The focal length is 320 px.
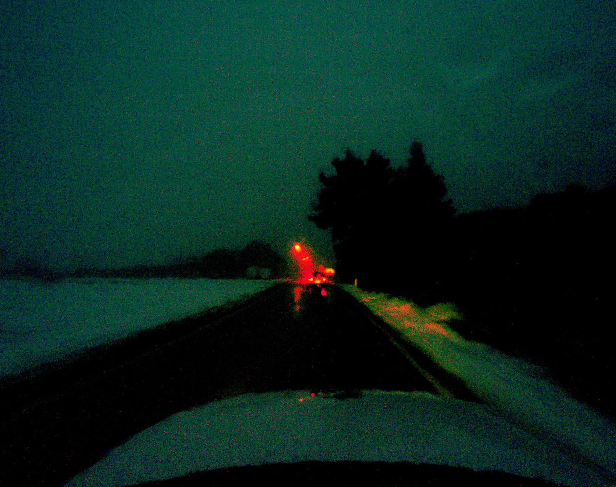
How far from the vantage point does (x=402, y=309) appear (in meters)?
11.1

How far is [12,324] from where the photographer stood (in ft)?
31.0

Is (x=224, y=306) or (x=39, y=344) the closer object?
(x=39, y=344)

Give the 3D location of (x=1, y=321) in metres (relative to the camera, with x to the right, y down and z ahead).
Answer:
(-8.94, 2.31, 10.12)

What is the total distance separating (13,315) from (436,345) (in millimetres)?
13151

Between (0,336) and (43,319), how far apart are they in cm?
199

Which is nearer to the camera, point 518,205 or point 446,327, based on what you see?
point 446,327

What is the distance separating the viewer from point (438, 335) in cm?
739

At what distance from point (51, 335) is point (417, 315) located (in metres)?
10.0

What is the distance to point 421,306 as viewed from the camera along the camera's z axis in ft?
34.2

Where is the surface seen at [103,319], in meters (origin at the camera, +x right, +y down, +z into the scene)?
(-6.53, 2.49, 10.89)

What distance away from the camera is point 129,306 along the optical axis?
44.9 feet

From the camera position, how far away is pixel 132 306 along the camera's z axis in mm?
13638

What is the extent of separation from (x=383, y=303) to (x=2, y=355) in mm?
11707

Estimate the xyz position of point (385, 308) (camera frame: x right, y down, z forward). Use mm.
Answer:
(3046, 2433, 11674)

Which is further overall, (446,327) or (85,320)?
(85,320)

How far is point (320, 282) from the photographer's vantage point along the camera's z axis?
98.1ft

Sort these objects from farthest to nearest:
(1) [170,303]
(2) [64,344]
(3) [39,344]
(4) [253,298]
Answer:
1. (4) [253,298]
2. (1) [170,303]
3. (3) [39,344]
4. (2) [64,344]

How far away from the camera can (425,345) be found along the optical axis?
6.10 metres

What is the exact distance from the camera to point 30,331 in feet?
28.9

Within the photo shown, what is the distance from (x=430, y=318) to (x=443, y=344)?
246 cm

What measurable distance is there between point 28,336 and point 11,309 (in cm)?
656

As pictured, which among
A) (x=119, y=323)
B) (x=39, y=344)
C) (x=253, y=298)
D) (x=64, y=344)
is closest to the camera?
(x=64, y=344)
